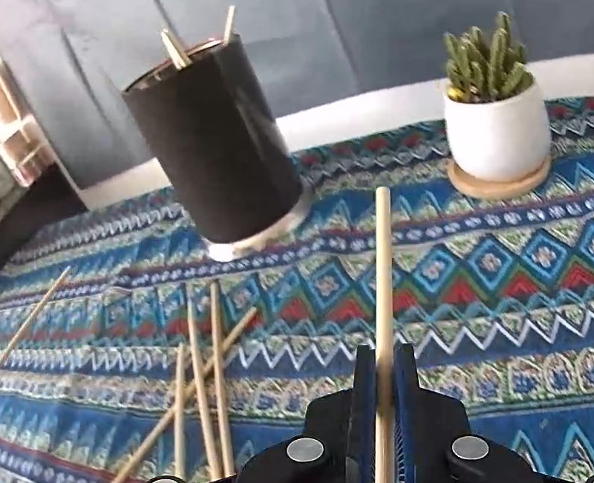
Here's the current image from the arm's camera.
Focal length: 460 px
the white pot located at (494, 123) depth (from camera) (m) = 0.280
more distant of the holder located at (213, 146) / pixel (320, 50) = pixel (320, 50)
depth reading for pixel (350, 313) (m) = 0.290
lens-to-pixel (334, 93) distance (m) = 0.552
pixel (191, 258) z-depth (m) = 0.423
